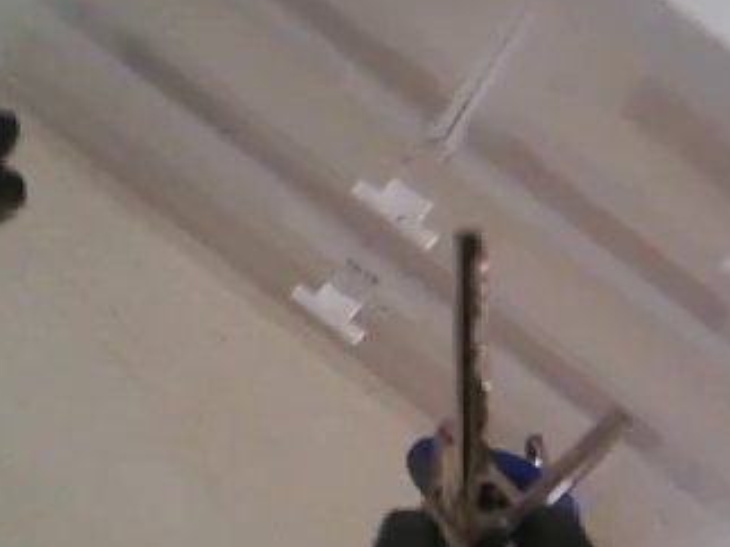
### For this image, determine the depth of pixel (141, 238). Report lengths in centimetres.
43.5

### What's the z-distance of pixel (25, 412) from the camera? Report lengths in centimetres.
39.2

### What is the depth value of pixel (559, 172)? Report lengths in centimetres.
27.7

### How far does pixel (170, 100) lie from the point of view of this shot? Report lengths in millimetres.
369

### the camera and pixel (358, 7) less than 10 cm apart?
No

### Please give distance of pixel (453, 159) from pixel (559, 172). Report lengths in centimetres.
3.5

